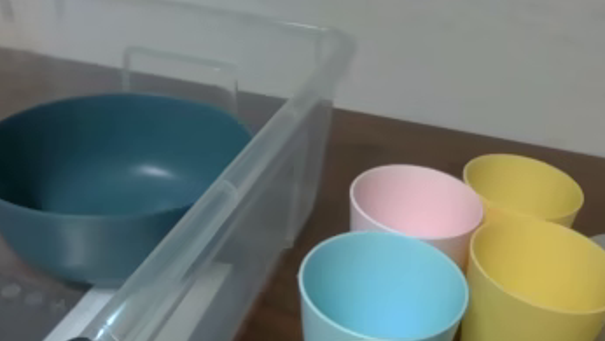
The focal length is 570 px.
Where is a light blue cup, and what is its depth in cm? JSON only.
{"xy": [383, 284], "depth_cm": 29.6}
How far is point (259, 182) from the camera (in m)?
0.238
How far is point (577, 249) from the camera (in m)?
0.307
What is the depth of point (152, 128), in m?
0.420
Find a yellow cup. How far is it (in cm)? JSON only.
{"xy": [542, 273], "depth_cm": 32.2}
